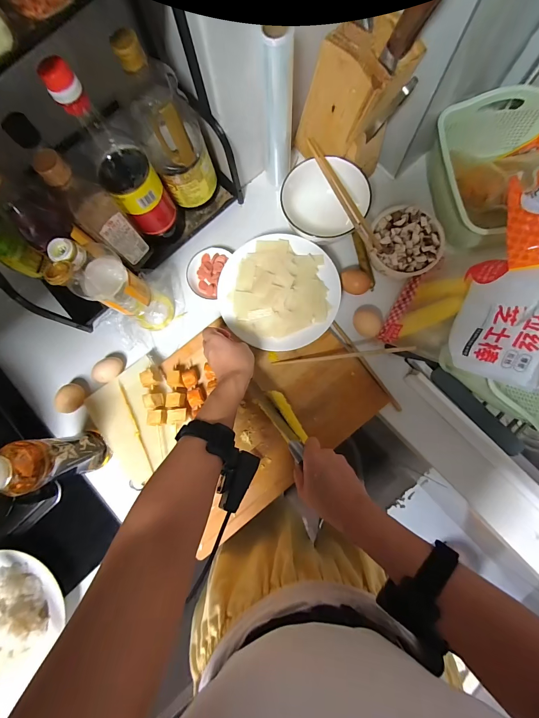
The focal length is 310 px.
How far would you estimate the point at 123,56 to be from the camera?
1.181 feet

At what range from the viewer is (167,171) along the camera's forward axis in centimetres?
49.9

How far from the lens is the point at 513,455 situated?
52.7 cm

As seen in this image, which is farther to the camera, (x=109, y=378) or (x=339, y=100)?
(x=109, y=378)

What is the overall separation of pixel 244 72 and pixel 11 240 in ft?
1.32

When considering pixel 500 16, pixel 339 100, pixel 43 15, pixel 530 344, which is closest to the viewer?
pixel 43 15

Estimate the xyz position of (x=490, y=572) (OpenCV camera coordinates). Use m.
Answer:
(0.796, 0.769, 1.117)

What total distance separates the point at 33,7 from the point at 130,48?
0.386ft

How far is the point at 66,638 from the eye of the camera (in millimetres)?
198

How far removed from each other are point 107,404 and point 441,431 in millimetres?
581

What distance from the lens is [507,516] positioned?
20.39 inches

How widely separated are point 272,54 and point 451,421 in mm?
590

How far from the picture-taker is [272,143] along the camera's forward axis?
20.46 inches

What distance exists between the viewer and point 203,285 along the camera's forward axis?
0.59 meters

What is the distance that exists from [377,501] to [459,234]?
1072 mm

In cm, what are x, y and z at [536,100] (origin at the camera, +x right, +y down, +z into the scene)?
(44.5, -43.2, 51.7)

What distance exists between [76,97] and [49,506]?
0.62 metres

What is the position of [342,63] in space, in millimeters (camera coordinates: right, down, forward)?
(96, -390, 409)

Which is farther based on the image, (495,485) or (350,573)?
(495,485)

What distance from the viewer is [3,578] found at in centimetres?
49.6

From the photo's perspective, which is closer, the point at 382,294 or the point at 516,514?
the point at 516,514

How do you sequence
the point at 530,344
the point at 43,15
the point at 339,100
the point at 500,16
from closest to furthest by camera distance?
the point at 43,15 < the point at 530,344 < the point at 339,100 < the point at 500,16

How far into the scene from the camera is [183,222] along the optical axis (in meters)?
0.59
